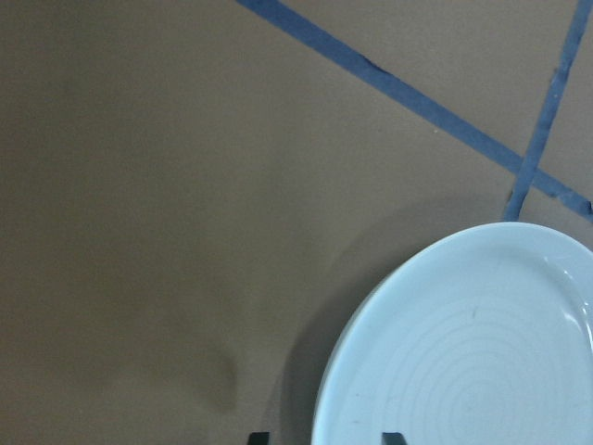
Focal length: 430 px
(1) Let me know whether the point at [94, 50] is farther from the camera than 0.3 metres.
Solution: no
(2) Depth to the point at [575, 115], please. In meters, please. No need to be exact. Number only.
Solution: 0.23
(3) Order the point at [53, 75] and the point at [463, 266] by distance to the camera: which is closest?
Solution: point at [53, 75]
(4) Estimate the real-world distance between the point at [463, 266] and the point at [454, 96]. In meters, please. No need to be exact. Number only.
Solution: 0.08
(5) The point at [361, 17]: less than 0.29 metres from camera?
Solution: yes
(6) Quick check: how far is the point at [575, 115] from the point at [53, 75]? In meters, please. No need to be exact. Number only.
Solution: 0.24
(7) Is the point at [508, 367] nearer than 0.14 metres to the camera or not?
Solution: no
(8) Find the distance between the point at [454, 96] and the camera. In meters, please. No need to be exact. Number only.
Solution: 0.20
